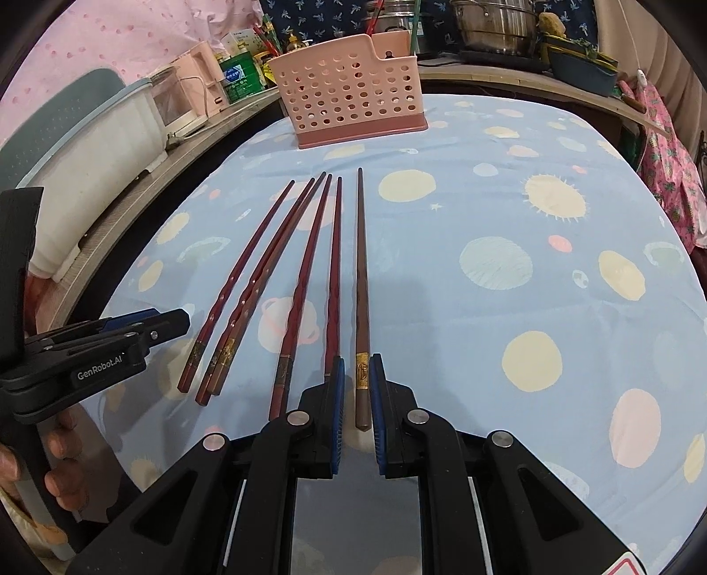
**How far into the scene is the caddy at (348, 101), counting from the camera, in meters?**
0.283

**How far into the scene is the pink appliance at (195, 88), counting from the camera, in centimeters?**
49.3

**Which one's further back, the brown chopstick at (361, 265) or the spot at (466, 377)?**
brown chopstick at (361, 265)

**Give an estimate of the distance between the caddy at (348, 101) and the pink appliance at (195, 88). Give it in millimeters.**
587

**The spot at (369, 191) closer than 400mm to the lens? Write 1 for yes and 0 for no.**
1

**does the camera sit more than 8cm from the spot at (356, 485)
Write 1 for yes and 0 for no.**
1

